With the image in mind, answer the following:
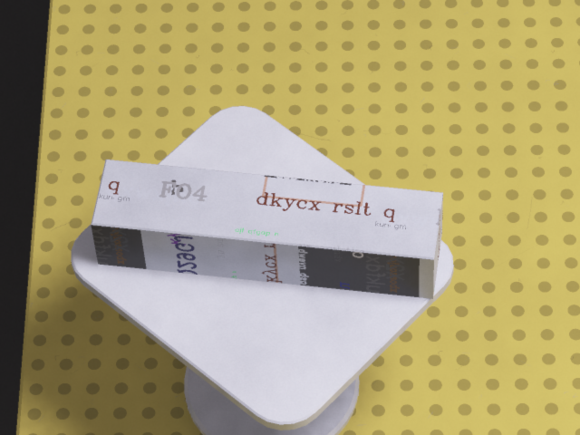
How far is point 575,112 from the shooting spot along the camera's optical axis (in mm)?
1540

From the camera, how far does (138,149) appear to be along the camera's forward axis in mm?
1536

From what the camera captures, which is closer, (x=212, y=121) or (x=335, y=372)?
(x=335, y=372)

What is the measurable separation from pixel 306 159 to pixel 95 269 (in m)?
0.13

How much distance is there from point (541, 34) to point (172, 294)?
369 millimetres

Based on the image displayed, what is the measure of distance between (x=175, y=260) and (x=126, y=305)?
0.113ft

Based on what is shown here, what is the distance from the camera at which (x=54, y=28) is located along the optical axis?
159.0 centimetres

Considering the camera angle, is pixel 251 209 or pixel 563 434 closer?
pixel 251 209

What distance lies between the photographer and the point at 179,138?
5.052 feet

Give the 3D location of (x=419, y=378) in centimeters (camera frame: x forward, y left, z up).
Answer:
(144.0, -7.3, -9.1)

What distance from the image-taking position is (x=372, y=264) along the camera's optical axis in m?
1.29

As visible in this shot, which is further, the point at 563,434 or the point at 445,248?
the point at 563,434

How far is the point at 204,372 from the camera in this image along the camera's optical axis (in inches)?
50.82

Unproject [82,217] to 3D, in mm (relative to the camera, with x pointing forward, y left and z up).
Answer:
(1510, 124, 0)

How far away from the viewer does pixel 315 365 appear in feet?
4.23

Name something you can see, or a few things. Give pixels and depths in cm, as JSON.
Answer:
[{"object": "box", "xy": [268, 228], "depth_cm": 129.1}]

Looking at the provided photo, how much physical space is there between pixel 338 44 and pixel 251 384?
351 mm

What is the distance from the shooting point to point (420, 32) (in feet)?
5.18
